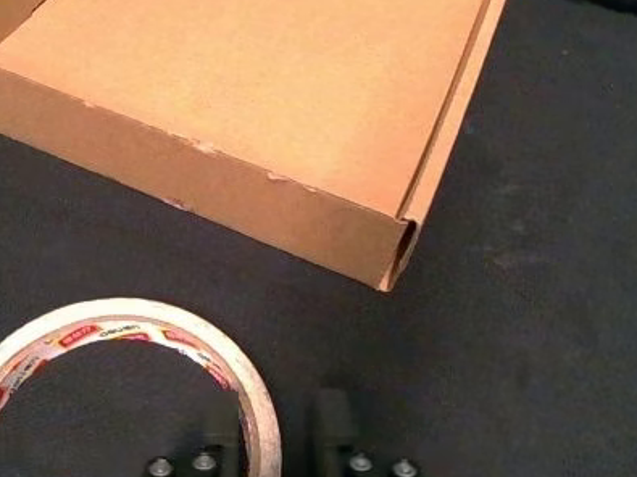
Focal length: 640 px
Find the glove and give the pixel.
I can't answer that: there isn't a glove in the photo.
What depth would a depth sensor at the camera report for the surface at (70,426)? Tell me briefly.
About 178 mm from the camera.
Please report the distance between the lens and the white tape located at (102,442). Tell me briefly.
It's roughly 176 mm from the lens.
